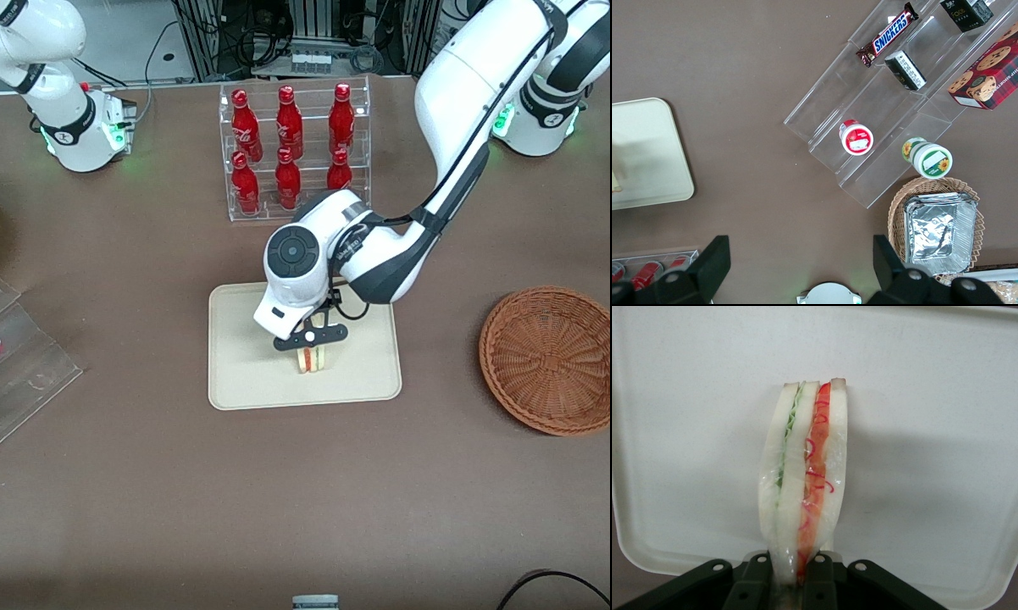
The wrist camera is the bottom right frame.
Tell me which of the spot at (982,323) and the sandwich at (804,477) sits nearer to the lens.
sandwich at (804,477)
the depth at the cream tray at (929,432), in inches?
8.0
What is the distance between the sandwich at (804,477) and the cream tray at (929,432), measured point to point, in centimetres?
12.9
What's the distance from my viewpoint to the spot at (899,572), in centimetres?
24.5
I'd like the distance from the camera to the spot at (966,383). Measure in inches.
7.5
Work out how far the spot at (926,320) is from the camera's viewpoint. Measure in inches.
7.1
